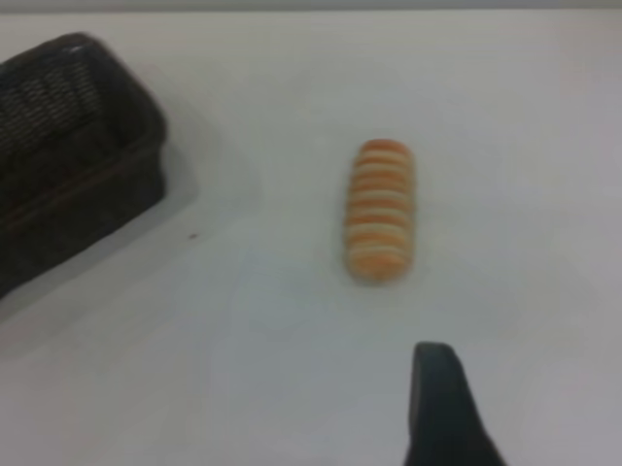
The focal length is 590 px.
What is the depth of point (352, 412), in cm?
47.7
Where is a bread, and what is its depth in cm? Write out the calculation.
Position in the image: (380, 209)
Opposite edges: (345, 210), (415, 212)
Apparent span = √((415 − 345)² + (212 − 210)²) = 70 px
Real span ≈ 6.3 cm
Distance = focal length × real span / apparent span = 590 × 6.3 / 70 = 53.1 cm
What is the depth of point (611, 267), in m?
0.52
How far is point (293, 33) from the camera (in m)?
0.71
